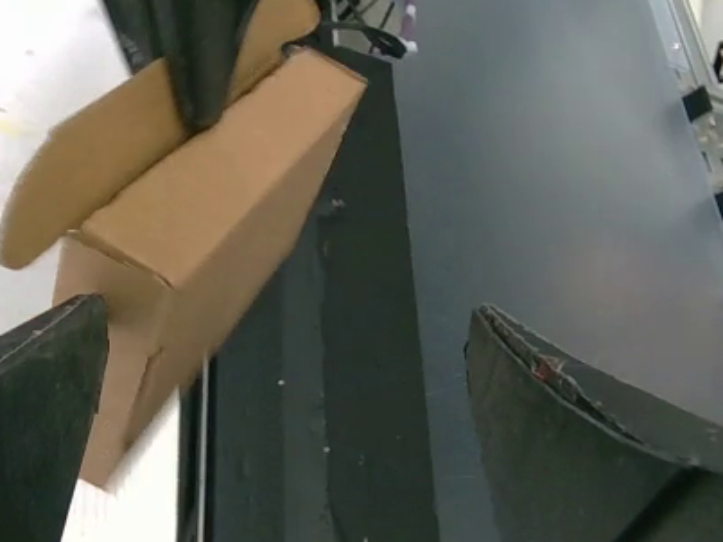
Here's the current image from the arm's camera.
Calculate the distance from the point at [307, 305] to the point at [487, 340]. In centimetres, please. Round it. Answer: 28 centimetres
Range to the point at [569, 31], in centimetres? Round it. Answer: 69 centimetres
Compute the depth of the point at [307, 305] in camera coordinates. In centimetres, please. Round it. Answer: 41 centimetres
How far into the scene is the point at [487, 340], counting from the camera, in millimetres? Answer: 132 millimetres
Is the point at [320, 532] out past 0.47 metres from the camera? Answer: No
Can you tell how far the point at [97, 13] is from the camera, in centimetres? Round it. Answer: 41 centimetres
